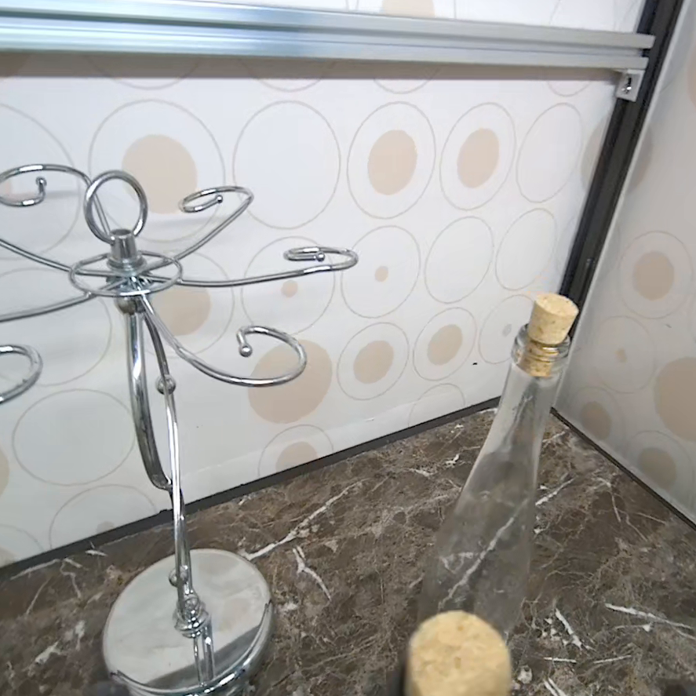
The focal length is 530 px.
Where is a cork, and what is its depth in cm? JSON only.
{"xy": [458, 676], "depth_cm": 11.0}
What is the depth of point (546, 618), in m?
0.520
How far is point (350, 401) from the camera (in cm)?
68.3
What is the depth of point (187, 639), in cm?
44.7
